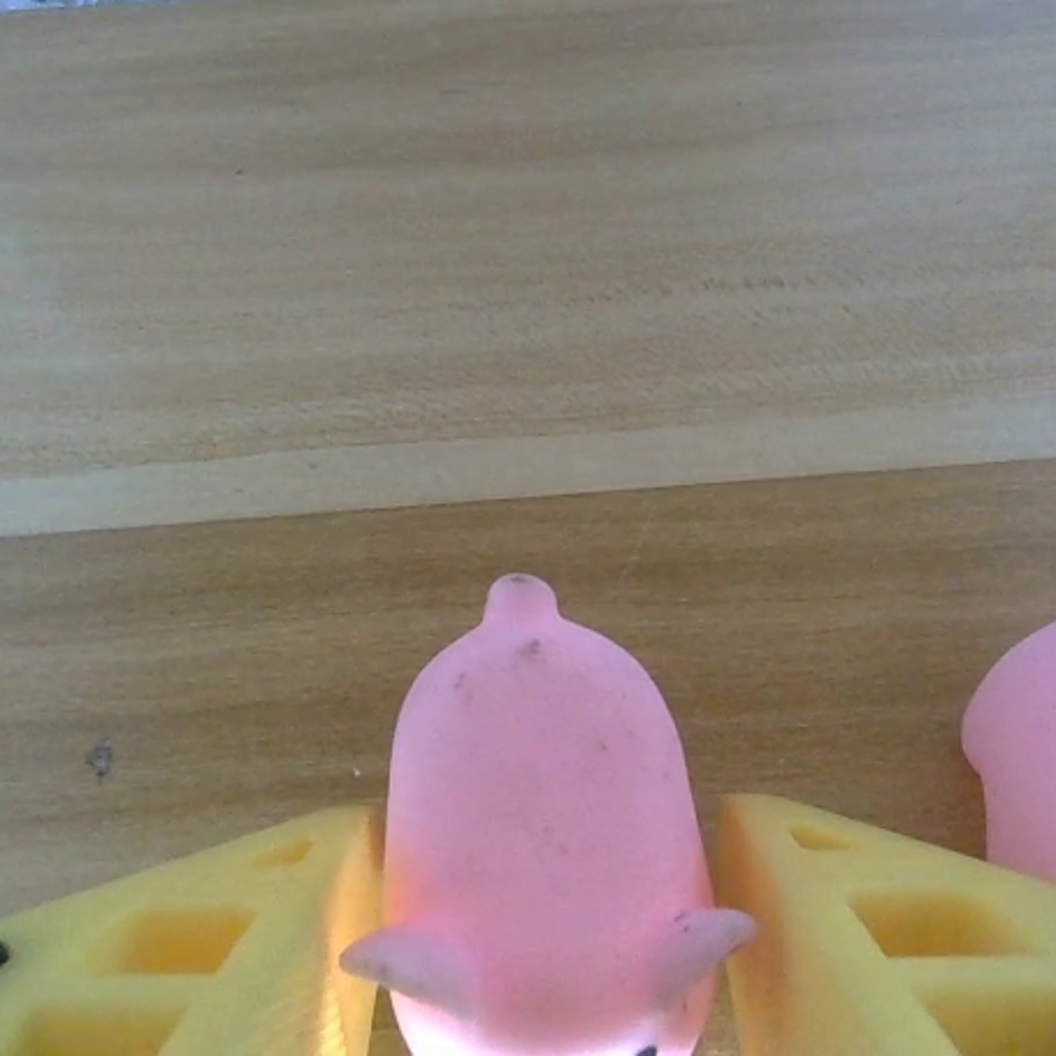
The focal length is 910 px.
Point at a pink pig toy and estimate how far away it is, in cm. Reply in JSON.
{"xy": [555, 927], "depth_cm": 7.1}
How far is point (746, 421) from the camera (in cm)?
12.6
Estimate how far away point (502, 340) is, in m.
0.134
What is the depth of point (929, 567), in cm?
11.4
